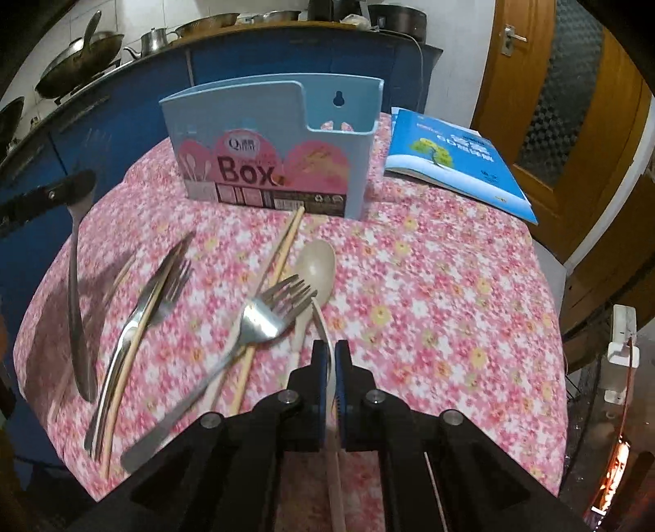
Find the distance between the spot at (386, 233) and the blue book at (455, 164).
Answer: 17.1 cm
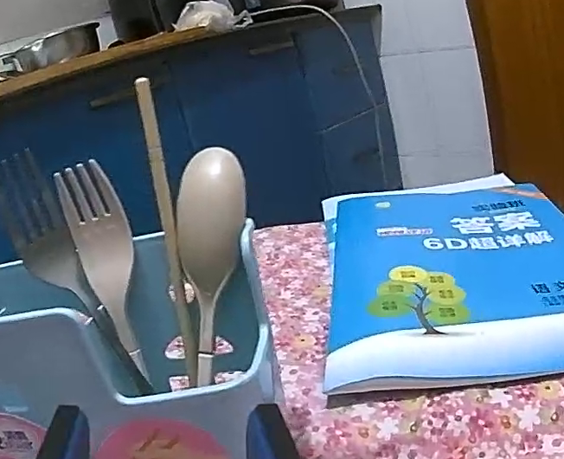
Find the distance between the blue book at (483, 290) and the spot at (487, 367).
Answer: 7.6 cm
